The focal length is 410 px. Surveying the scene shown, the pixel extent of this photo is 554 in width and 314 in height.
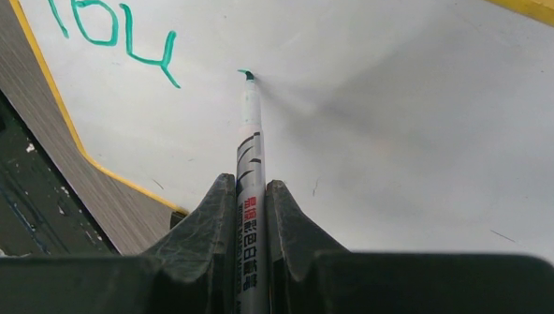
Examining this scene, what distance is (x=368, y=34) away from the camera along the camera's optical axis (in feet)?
0.453

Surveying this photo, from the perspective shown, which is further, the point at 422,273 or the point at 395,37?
the point at 395,37

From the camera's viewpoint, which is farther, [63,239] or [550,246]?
[63,239]

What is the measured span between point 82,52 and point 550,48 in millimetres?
213

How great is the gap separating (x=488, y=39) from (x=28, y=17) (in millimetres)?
220

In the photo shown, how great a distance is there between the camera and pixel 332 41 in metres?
0.147

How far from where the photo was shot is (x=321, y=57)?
0.154 m

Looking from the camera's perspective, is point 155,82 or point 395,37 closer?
point 395,37

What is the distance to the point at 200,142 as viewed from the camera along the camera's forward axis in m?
0.244

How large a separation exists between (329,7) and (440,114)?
59 mm

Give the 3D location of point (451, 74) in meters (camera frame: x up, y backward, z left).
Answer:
(0.028, -0.139, -0.060)

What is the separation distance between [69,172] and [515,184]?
1.232 feet

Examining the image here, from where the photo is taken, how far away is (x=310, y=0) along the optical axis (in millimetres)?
136

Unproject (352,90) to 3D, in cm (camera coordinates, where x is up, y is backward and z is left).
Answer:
(2.7, -16.2, -3.0)

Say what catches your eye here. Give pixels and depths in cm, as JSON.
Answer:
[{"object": "marker", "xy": [251, 143], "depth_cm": 14.6}]

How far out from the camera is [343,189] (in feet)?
0.729

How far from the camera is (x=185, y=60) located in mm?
187

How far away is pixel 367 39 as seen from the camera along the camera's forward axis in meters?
0.140
